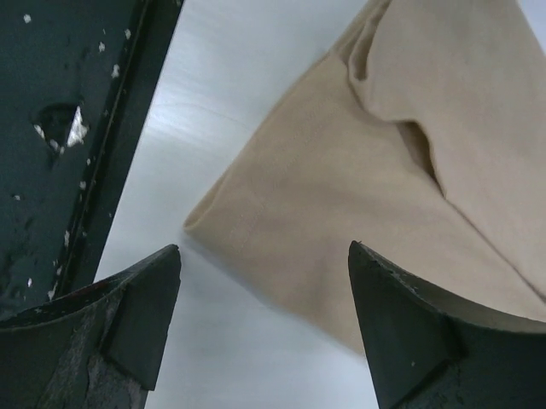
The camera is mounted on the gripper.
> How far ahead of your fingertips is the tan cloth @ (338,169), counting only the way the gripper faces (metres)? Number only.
0.044
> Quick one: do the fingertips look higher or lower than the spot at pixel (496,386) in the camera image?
higher
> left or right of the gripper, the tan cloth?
right
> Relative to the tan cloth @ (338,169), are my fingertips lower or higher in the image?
lower
